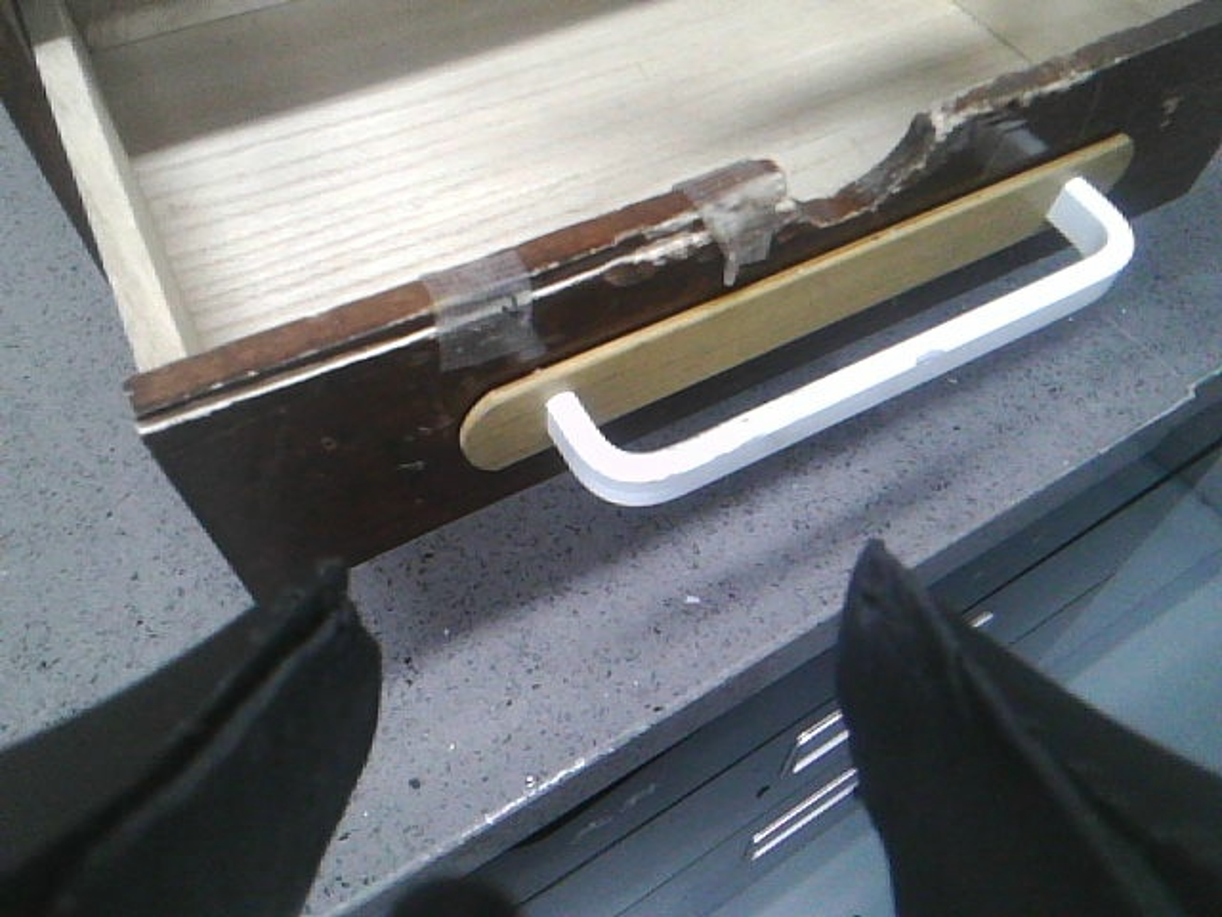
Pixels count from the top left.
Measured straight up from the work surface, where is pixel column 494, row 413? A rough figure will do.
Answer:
~157 mm.
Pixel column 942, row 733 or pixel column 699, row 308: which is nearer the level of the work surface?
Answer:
Pixel column 699, row 308.
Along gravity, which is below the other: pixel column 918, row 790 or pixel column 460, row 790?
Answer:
Pixel column 460, row 790.
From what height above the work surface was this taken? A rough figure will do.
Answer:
~319 mm.
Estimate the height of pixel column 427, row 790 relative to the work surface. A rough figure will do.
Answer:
~0 mm.
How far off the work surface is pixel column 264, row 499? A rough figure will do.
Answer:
~156 mm.
